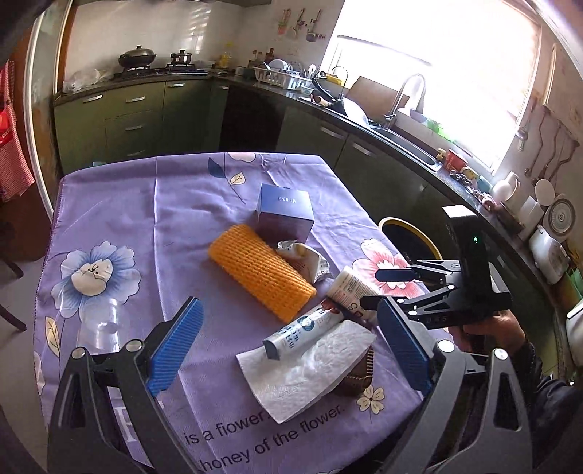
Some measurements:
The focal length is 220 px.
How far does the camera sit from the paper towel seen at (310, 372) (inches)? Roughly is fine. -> About 7 inches.
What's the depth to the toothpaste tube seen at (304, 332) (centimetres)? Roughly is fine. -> About 21 centimetres.
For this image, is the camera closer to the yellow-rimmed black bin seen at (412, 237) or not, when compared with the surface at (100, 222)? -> No.
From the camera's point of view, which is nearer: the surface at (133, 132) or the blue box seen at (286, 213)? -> The blue box seen at (286, 213).
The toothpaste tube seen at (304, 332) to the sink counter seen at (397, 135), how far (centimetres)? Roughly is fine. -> About 128 centimetres.
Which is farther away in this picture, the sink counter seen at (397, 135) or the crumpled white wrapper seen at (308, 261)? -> The sink counter.
